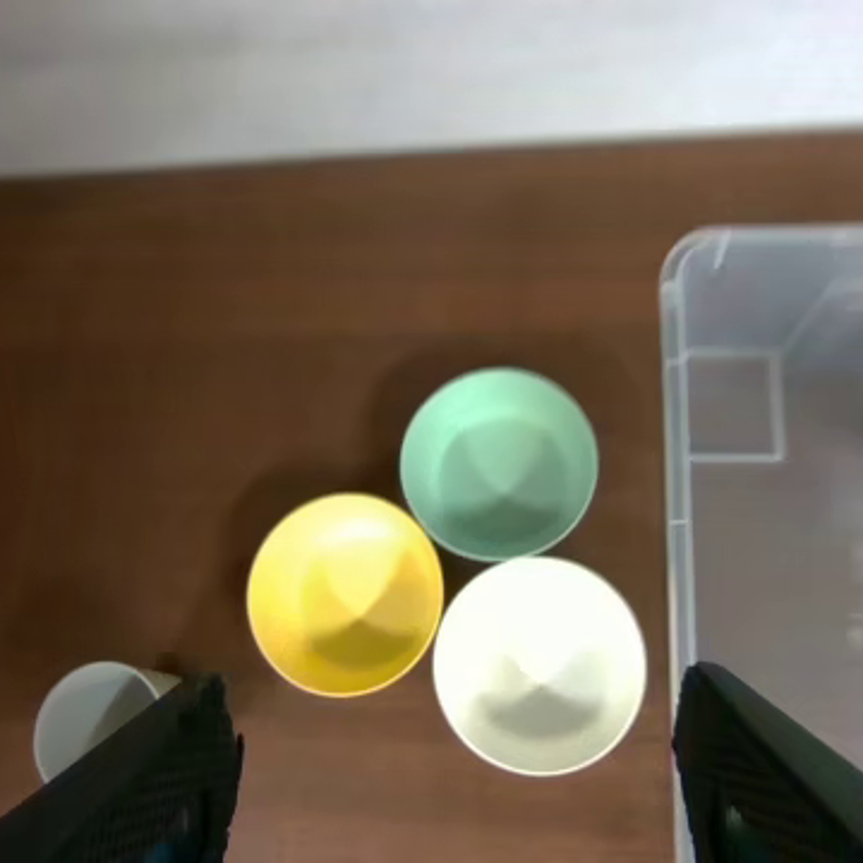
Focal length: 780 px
Would cropping away the left half of this picture keep the white cup at (104, 693) in view? No
Which is nearer the right edge of the frame, the white cup at (104, 693) or the green cup at (497, 459)? The green cup
